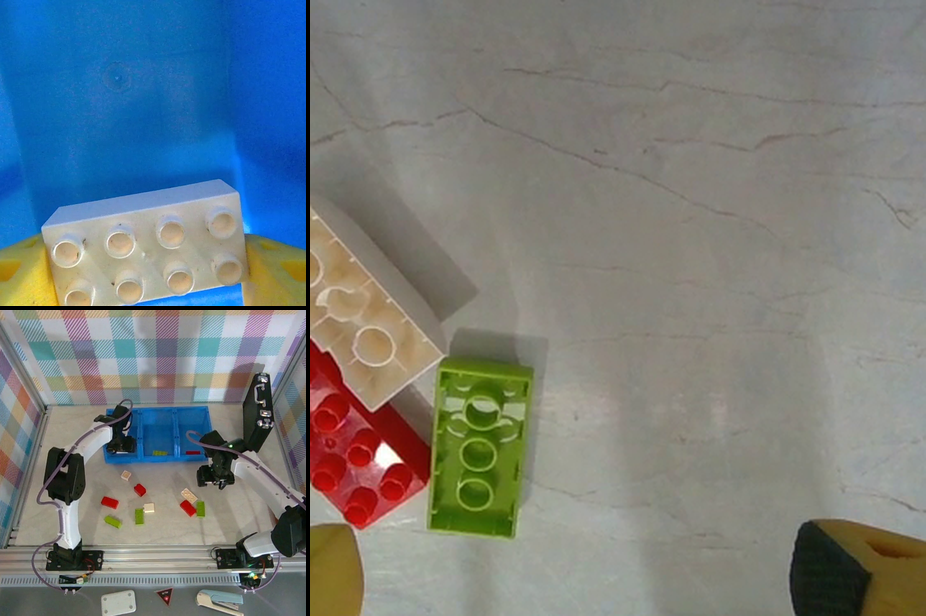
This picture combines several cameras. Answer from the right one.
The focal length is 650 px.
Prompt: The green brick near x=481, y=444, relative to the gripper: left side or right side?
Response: left

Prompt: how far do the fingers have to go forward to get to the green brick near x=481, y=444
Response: 4.5 inches

